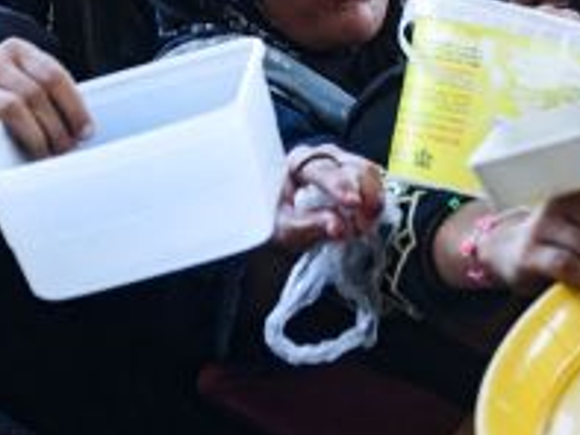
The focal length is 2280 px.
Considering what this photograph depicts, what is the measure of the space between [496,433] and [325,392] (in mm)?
393

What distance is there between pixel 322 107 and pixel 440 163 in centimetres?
41

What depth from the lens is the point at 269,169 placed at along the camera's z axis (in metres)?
2.16

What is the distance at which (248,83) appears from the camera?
213 centimetres

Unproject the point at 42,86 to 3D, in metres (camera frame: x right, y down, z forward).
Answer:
(-0.23, -0.12, 2.17)

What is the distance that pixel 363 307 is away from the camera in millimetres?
2362

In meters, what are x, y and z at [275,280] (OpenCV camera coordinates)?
(-0.02, 0.07, 2.44)

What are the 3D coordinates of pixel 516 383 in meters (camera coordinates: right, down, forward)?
(0.22, 0.16, 2.20)

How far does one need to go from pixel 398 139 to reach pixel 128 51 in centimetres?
77

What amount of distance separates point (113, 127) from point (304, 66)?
0.47 meters

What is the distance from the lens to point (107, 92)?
7.59 feet

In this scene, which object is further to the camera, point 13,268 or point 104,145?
point 13,268

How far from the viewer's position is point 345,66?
2.82 metres

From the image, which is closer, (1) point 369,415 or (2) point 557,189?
(2) point 557,189

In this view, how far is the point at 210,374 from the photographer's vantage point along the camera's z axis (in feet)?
8.38

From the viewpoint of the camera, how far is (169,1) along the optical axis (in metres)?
2.90

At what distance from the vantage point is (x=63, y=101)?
7.12 feet

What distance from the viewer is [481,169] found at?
2.01 metres

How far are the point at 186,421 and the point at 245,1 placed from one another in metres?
0.53

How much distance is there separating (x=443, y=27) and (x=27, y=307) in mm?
605
